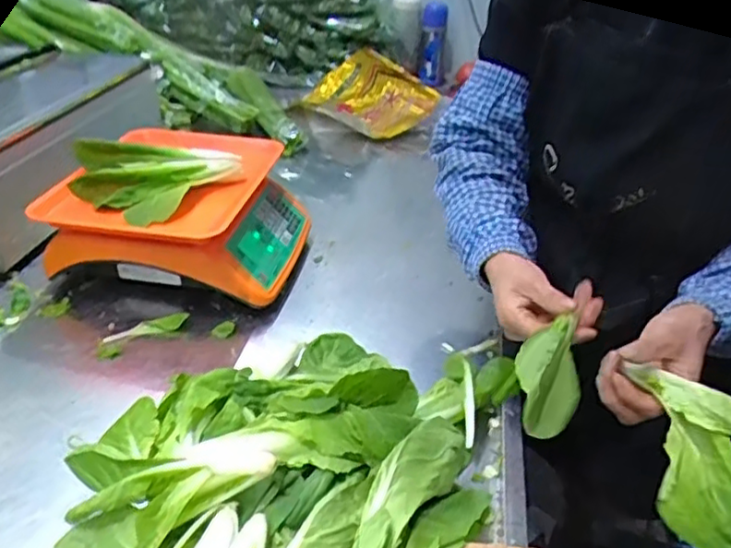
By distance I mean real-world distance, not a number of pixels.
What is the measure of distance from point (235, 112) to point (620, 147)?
0.748 m

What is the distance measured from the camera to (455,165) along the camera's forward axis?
2.422 ft

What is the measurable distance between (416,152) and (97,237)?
76.4cm

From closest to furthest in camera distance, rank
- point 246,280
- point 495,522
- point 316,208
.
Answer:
1. point 495,522
2. point 246,280
3. point 316,208

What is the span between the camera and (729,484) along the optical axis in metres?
0.441

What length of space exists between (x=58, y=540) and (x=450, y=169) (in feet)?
1.713

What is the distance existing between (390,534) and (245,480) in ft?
0.371

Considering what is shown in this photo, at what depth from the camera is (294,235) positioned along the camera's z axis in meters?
0.876

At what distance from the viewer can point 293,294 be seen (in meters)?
0.828

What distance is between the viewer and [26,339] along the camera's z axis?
2.396 feet

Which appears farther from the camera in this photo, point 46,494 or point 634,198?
point 634,198

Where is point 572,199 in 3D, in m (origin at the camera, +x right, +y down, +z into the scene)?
(0.220, -0.079, 0.703)

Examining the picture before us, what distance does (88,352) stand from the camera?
2.310 ft

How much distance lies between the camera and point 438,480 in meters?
0.539

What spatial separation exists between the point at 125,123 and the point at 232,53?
44.2 cm

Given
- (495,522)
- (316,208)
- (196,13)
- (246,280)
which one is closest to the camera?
(495,522)

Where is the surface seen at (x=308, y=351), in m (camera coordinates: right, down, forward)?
(-0.062, 0.085, 0.718)

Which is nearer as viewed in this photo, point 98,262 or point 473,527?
point 473,527

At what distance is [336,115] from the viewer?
126.6 cm

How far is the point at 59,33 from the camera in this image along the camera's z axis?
3.813ft

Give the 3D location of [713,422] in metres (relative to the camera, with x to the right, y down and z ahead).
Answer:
(0.239, 0.102, 0.453)

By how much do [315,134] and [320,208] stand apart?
0.393 m

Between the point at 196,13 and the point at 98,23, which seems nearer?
the point at 98,23
